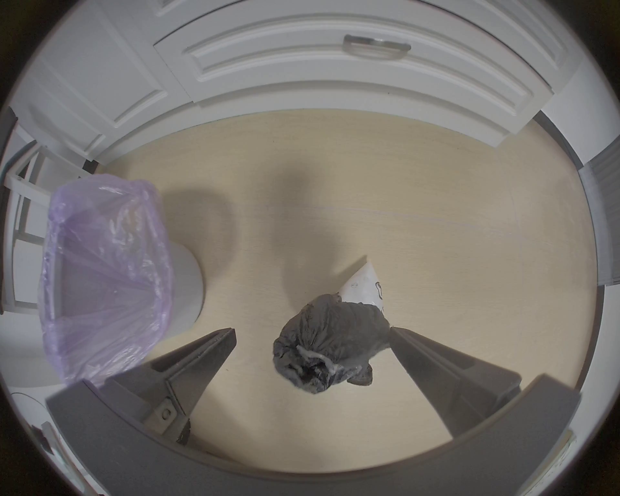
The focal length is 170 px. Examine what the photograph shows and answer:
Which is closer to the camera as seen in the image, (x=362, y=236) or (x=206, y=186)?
(x=362, y=236)

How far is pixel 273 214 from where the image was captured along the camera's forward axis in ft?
0.932

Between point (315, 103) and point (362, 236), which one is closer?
point (362, 236)

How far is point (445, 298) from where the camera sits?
231 mm

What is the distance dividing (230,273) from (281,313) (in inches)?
4.48

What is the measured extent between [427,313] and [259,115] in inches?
21.48

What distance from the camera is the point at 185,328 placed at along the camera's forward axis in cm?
23.8

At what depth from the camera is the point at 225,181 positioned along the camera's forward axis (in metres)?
0.309

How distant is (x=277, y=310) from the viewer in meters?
0.254

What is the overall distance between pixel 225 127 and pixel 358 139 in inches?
12.96

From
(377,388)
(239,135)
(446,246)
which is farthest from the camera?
(239,135)

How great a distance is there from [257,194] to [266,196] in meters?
0.017

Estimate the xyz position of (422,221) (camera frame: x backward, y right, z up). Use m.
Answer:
(-0.257, 0.196, 0.047)

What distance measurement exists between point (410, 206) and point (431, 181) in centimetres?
8.0

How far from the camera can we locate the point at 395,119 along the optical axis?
0.978 feet

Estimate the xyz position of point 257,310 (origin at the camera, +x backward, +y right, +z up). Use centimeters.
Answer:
(-25.7, -8.5, -10.2)

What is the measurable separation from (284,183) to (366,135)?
200 mm

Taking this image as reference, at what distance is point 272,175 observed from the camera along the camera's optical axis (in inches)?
11.76

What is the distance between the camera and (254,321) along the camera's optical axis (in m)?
0.254

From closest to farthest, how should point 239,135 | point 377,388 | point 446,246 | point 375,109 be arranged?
point 377,388 → point 446,246 → point 375,109 → point 239,135

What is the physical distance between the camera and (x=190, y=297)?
22.7 centimetres

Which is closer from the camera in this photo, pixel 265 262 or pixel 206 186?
pixel 265 262

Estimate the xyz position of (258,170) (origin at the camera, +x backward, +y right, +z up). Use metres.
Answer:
(-0.304, -0.101, 0.153)
